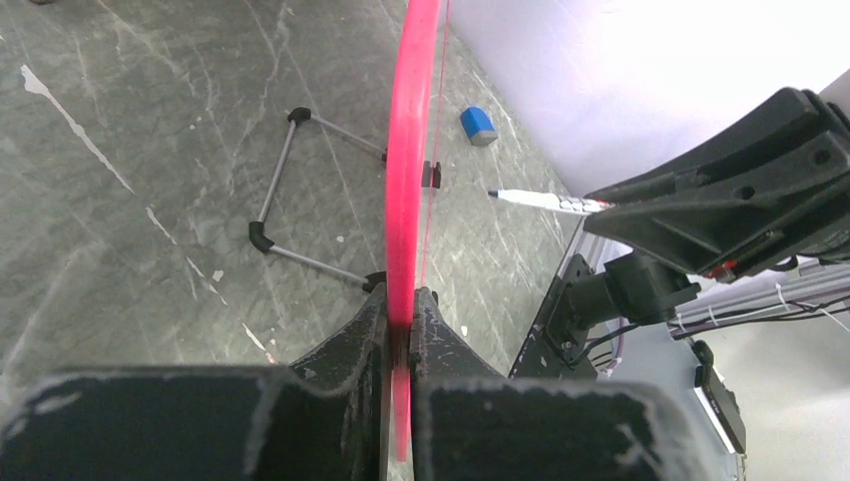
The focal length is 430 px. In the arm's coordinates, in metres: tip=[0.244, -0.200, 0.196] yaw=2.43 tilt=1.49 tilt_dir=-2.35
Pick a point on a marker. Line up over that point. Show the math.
Marker: pixel (564, 204)
Going straight down, the gripper lands at: (219, 394)
Offset right in the image ≈ 0.105 m
Offset up in the image ≈ 0.088 m
Image right, in the arm's axes = (cos(yaw), sin(yaw)) = (cos(2.43), sin(2.43)) = (-0.757, 0.653)
Image up, in the arm's axes = (-sin(yaw), cos(yaw)) = (-0.653, -0.757)
Move = offset right · image right + offset up · image up = 0.105 · (-0.757, 0.653) + 0.088 · (-0.653, -0.757) = (-0.137, 0.002) m
Goal = tip + move = (0.244, -0.200) + (-0.137, 0.002) = (0.107, -0.198) m
Length of the move = √((-0.137)² + 0.002²) = 0.137 m
Lined up before moving (within 0.02 m)? 0.137 ≥ 0.02, so no
